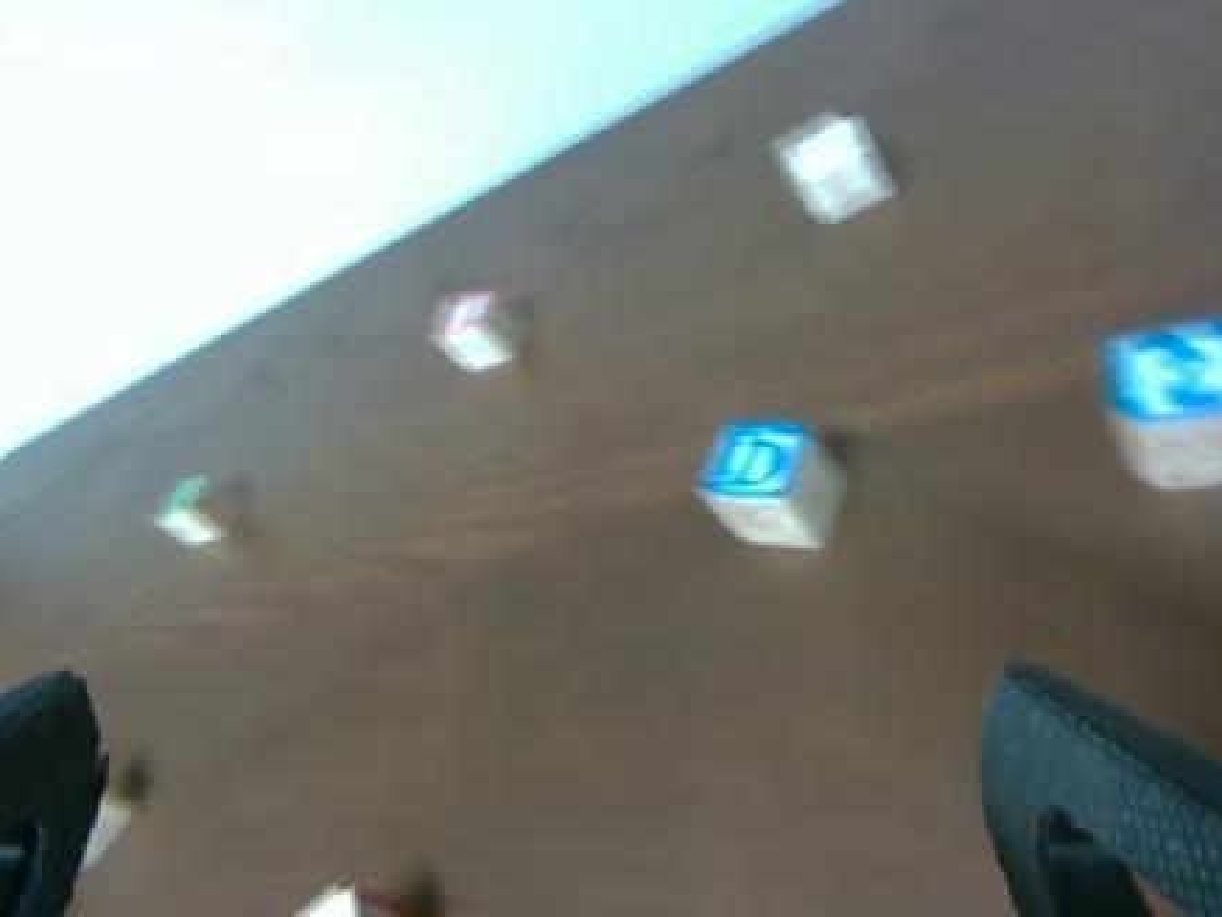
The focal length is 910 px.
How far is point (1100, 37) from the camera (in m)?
0.382
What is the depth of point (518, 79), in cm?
62.8
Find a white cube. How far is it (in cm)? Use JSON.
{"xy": [829, 157], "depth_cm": 39.3}
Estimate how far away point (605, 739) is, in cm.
30.6
